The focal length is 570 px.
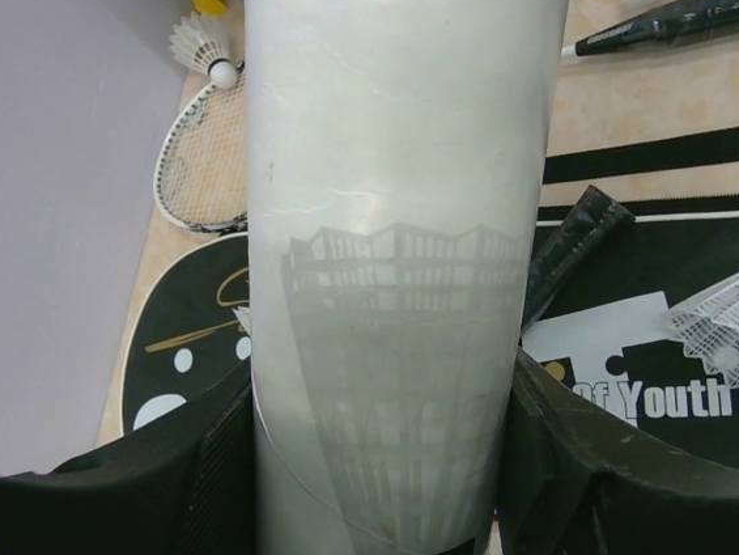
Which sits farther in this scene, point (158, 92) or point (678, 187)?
point (158, 92)

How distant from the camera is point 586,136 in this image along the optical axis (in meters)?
0.355

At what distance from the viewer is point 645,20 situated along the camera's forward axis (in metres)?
0.326

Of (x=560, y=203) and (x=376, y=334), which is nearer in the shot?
(x=376, y=334)

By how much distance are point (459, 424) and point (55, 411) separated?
1.904 feet

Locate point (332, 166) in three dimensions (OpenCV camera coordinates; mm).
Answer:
(-5, -16, 83)

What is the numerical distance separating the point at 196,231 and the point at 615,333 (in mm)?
391

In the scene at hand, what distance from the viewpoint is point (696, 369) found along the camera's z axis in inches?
10.86

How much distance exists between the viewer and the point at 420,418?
3.54 inches

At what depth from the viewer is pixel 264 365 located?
0.317ft

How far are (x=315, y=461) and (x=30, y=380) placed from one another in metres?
0.554

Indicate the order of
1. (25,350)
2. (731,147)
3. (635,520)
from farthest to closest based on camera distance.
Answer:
(25,350) > (731,147) > (635,520)

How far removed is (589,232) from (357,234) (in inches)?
9.89

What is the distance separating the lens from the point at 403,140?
0.080 metres

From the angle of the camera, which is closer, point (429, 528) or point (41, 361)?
point (429, 528)

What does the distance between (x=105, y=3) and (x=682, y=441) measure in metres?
0.648

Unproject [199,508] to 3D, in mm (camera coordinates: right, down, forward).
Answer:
(-24, 32, 79)

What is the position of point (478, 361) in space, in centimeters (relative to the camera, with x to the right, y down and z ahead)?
(1.8, 1.4, 9.2)

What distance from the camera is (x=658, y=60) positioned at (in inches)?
13.35

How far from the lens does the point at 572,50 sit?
0.360m

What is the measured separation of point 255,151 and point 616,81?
0.330 m

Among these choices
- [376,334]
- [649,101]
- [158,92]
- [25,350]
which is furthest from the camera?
[158,92]

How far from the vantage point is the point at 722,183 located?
0.988 ft
